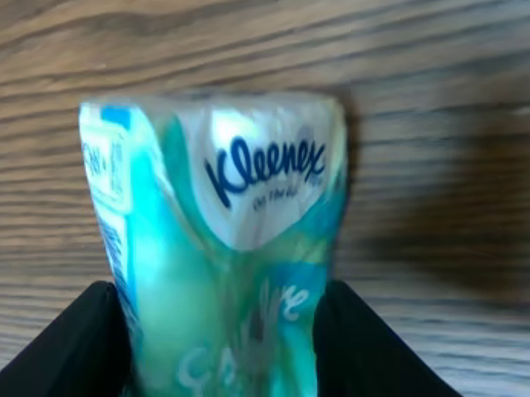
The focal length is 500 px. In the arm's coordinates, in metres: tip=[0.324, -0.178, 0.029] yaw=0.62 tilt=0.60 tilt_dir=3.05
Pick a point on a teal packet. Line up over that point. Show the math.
Teal packet: at (215, 169)
Where the gripper would land: (200, 310)
Gap right in the image ≈ 0.010 m
Gap up in the image ≈ 0.030 m
Image right, in the arm's axes = (cos(yaw), sin(yaw)) = (cos(0.62), sin(0.62)) = (0.814, 0.581)
Image up, in the arm's axes = (-sin(yaw), cos(yaw)) = (-0.581, 0.814)
Move = gap right × image right + gap up × image up = 0.010 × (0.814, 0.581) + 0.030 × (-0.581, 0.814) = (-0.009, 0.030) m
Goal = tip + move = (0.324, -0.178) + (-0.009, 0.030) = (0.315, -0.148) m
Distance to move = √((-0.009)² + 0.030²) = 0.031 m
Lined up before the move (within 0.02 m)? 0.031 ≥ 0.02, so no
